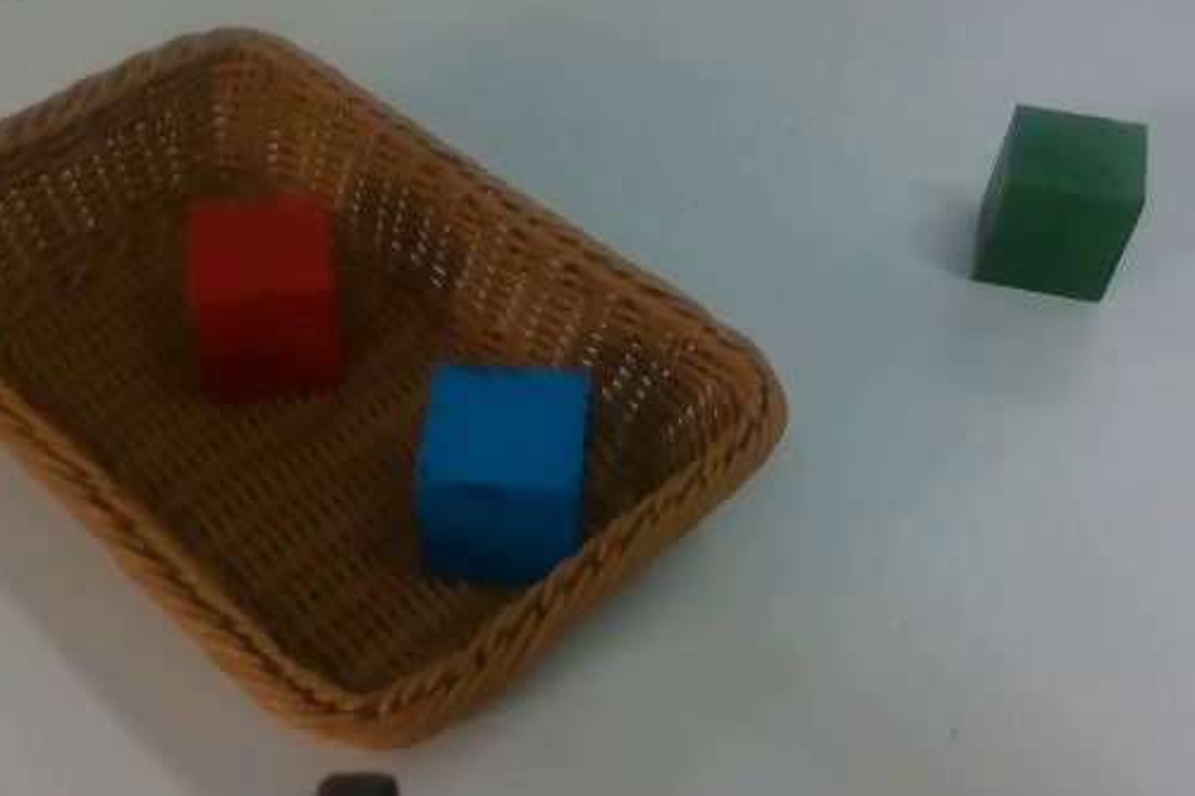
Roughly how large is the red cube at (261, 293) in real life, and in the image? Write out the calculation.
Physical size ≈ 6.7 cm
Endpoints: (250, 202), (274, 394)
Apparent size = sqrt((274 - 250)^2 + (394 - 202)^2) = 193 px
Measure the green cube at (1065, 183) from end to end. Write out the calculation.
Physical size ≈ 6.7 cm
Endpoints: (1048, 293), (1077, 116)
Apparent size = sqrt((1077 - 1048)^2 + (293 - 116)^2) = 179 px
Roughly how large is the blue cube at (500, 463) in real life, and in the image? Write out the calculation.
Physical size ≈ 6.6 cm
Endpoints: (494, 579), (506, 369)
Apparent size = sqrt((506 - 494)^2 + (579 - 369)^2) = 210 px
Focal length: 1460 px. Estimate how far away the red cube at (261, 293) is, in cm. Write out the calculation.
Distance = focal length * physical size / apparent size = 1460 * 6.7 / 193 = 50.7 cm
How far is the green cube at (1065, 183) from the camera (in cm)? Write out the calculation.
Distance = focal length * physical size / apparent size = 1460 * 6.7 / 179 = 54.6 cm
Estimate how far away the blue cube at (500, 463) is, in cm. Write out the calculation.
Distance = focal length * physical size / apparent size = 1460 * 6.6 / 210 = 45.9 cm
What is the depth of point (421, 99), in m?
0.657
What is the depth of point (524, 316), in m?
0.517
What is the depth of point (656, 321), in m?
0.476
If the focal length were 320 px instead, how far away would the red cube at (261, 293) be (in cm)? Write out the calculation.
Distance = focal length * physical size / apparent size = 320 * 6.7 / 193 = 11.1 cm
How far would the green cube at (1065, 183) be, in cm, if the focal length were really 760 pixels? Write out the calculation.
Distance = focal length * physical size / apparent size = 760 * 6.7 / 179 = 28.4 cm
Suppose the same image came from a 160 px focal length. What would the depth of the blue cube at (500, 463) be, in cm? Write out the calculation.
Distance = focal length * physical size / apparent size = 160 * 6.6 / 210 = 5.0 cm
